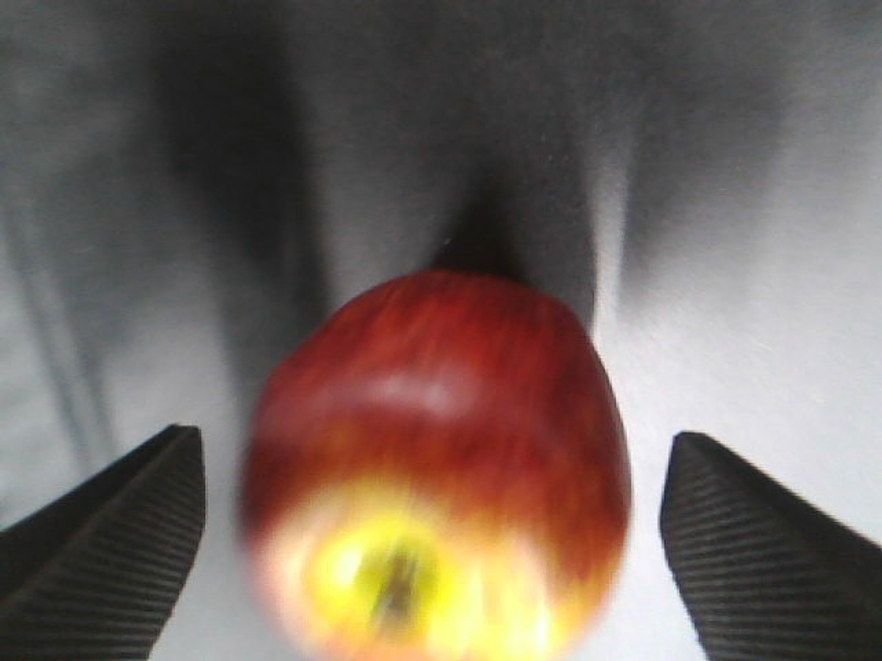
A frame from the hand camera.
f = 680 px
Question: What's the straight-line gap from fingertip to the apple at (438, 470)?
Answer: 2.2 centimetres.

